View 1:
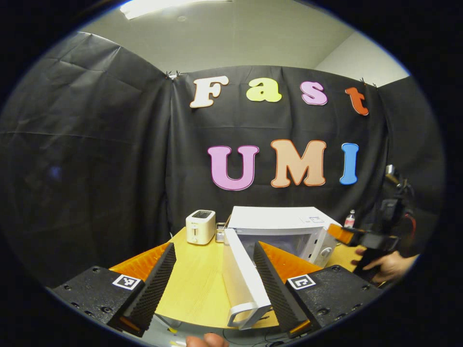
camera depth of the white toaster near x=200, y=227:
65.9 centimetres.
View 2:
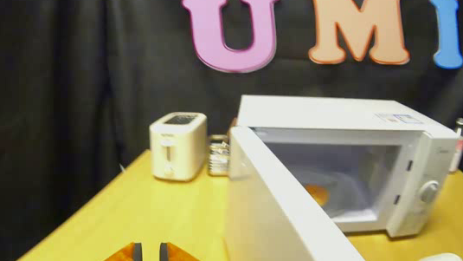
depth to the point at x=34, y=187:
57.2 centimetres.
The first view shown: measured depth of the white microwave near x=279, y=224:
47.2 centimetres.
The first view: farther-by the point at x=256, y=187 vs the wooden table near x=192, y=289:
54.1 centimetres.
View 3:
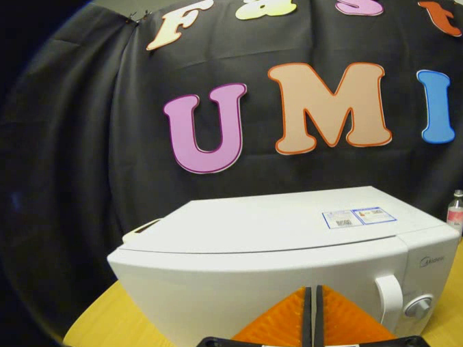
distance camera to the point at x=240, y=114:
64.7 centimetres.
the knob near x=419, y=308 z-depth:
12.6 centimetres.
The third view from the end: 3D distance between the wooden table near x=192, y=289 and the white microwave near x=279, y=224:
39.3 centimetres.
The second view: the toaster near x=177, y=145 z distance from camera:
64.4 centimetres.
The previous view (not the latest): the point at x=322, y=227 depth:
17.4 centimetres.
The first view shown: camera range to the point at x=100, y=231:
43.4 centimetres.
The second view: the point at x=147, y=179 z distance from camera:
69.6 centimetres.
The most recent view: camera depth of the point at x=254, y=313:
17.1 centimetres.
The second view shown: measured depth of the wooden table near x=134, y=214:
53.5 centimetres.
